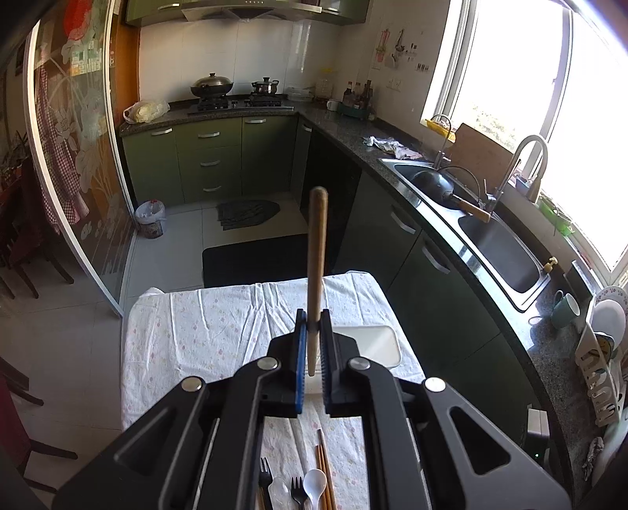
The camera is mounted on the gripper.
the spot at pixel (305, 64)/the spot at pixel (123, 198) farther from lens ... The spot at pixel (305, 64).
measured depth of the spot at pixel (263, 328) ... 0.455m.
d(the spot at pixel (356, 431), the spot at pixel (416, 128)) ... 1.551m.
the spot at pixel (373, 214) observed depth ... 0.961m.
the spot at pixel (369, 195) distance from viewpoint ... 0.951m.
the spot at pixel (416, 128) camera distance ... 1.251m.
